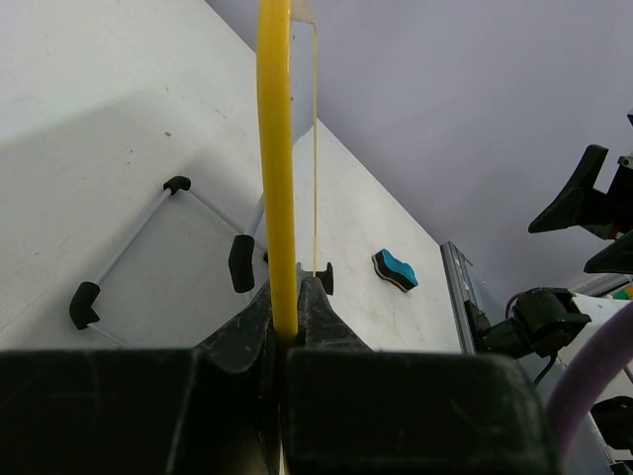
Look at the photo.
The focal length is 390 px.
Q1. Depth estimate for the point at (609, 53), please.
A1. 636 millimeters

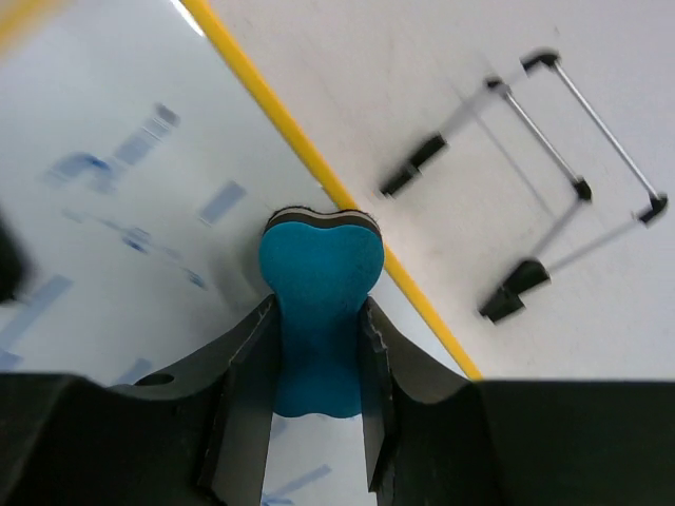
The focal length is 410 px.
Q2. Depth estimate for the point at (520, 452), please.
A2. 31 millimeters

